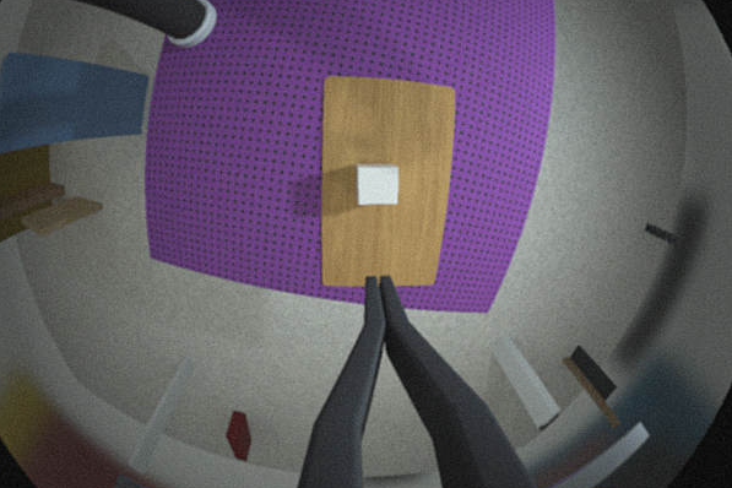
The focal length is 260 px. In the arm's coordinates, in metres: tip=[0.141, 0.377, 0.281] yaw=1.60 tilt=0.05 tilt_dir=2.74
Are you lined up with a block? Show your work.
Block: at (377, 184)
Going straight down, the gripper lands at: (351, 178)
Offset right in the image ≈ 0.032 m
Offset up in the image ≈ -0.001 m
Image right, in the arm's axes = (cos(yaw), sin(yaw)) = (cos(1.60), sin(1.60)) = (-0.029, 1.000)
Image up, in the arm's axes = (-sin(yaw), cos(yaw)) = (-1.000, -0.029)
Move = offset right · image right + offset up · image up = 0.032 · (-0.029, 1.000) + (-0.001) · (-1.000, -0.029) = (0.000, 0.032) m
Target = tip + move = (0.141, 0.377) + (0.000, 0.032) = (0.141, 0.409) m
Length of the move = √(0.000² + 0.032²) = 0.032 m
Lined up (within 0.02 m)? 0.032 ≥ 0.02, so no
